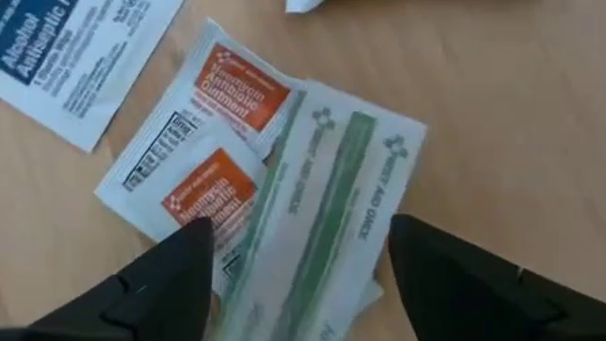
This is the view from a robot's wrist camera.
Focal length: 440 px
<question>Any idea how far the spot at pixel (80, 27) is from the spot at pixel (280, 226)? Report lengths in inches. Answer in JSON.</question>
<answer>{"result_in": 2.9}</answer>
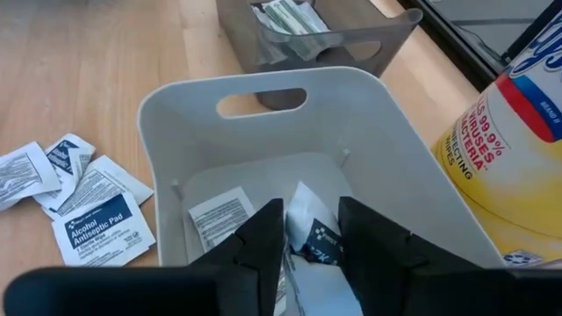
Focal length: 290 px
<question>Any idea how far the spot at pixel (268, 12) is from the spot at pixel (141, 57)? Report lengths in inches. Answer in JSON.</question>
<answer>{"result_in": 5.6}</answer>
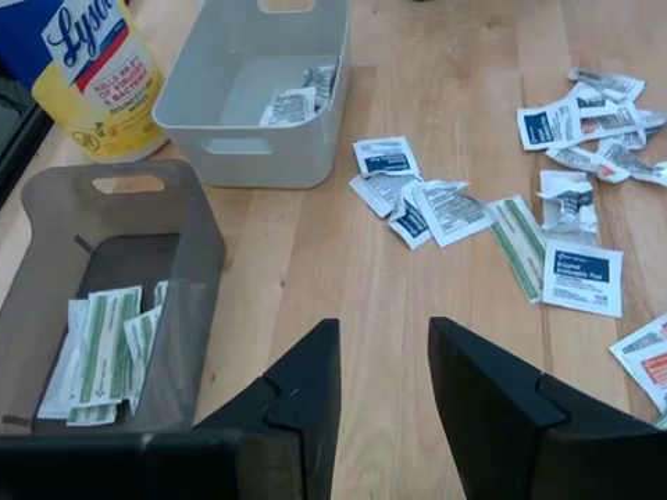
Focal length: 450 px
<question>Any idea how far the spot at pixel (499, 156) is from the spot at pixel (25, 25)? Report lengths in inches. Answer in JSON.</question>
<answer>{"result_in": 14.7}</answer>
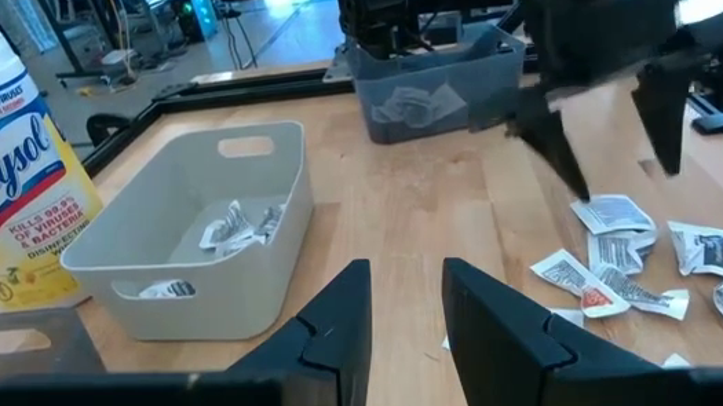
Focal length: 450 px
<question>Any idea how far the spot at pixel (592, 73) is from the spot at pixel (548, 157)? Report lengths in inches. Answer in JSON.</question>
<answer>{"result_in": 2.6}</answer>
